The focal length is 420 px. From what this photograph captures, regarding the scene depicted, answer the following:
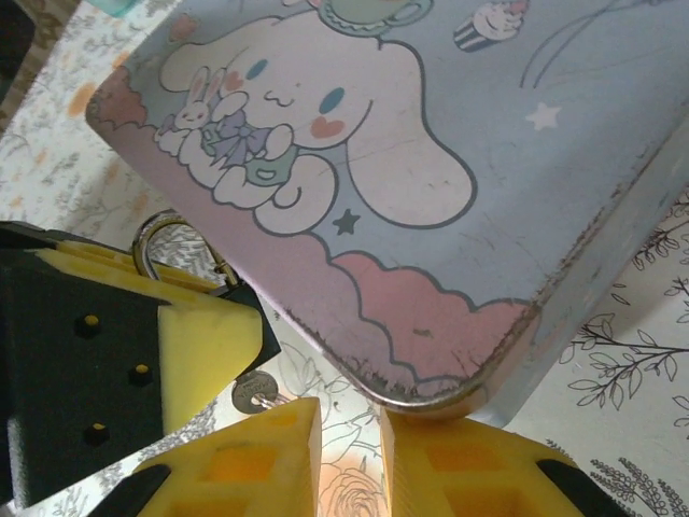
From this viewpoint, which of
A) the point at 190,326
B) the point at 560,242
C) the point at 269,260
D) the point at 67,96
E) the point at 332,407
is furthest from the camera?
the point at 67,96

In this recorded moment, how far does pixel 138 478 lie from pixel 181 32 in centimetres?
12.8

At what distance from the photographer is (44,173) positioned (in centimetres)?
37.8

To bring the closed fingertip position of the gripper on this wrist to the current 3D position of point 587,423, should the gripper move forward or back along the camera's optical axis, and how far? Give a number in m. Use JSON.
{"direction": "forward", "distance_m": 0.032}

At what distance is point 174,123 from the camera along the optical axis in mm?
116

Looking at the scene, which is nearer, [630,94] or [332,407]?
[630,94]

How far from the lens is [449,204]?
3.01 inches

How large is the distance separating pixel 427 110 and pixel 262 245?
0.145ft

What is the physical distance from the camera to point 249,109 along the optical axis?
0.350 ft

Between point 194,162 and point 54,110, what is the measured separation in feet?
1.392

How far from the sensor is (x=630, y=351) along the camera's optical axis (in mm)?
126

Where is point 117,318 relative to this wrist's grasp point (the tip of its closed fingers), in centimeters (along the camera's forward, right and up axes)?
(0.5, -5.5, 2.1)

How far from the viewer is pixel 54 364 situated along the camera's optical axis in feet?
0.310

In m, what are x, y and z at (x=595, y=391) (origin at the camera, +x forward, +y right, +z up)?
(0.127, 0.075, -0.041)

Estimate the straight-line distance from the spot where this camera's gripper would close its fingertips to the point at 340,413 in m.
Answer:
0.075

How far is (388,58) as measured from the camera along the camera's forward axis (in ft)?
0.309

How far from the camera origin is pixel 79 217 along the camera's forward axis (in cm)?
32.0

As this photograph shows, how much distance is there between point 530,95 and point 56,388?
0.390 ft

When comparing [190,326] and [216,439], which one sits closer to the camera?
[216,439]

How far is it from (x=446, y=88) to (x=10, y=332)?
0.348ft

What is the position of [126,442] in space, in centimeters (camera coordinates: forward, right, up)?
(10.4, -5.5, -4.6)

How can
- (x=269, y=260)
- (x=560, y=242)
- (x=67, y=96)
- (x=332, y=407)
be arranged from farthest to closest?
(x=67, y=96), (x=332, y=407), (x=269, y=260), (x=560, y=242)

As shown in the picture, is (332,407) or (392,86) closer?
(392,86)

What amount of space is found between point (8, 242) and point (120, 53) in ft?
1.146

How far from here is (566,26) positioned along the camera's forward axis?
3.12 inches

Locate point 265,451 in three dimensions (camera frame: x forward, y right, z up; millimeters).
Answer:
(70, -14, -32)

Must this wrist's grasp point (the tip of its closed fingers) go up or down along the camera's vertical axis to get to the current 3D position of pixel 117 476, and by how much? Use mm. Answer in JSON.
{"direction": "down", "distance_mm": 74}
